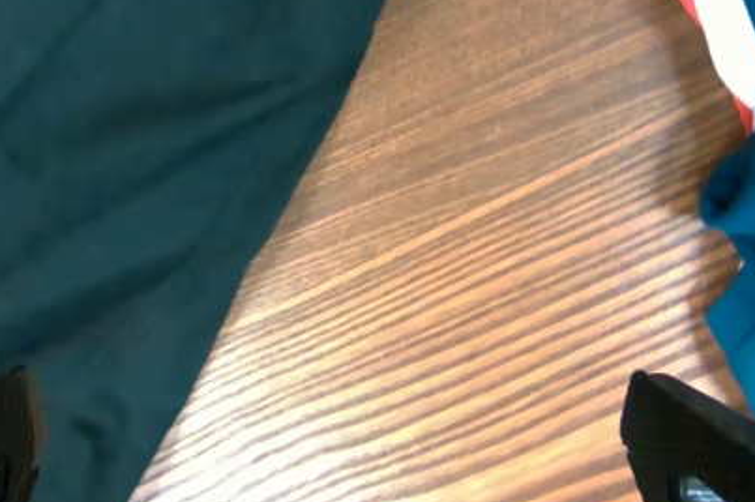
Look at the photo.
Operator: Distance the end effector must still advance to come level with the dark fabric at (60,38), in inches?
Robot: Still 8.5 in.
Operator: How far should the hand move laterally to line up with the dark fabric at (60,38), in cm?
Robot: Around 13.6 cm left.
